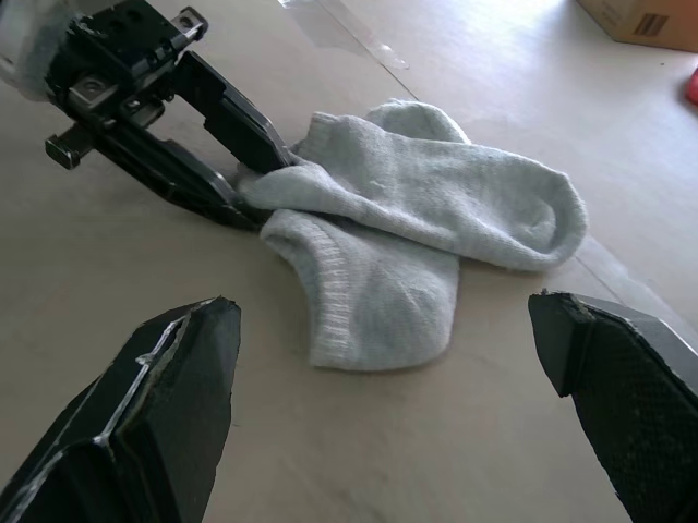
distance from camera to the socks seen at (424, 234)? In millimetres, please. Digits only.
184
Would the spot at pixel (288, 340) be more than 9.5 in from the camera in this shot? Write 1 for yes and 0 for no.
0
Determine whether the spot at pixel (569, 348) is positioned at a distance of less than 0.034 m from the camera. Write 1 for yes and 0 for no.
0
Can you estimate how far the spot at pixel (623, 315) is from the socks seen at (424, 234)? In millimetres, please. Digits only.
111
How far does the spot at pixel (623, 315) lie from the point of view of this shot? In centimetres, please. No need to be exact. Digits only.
8
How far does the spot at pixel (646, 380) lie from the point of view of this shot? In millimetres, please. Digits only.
66
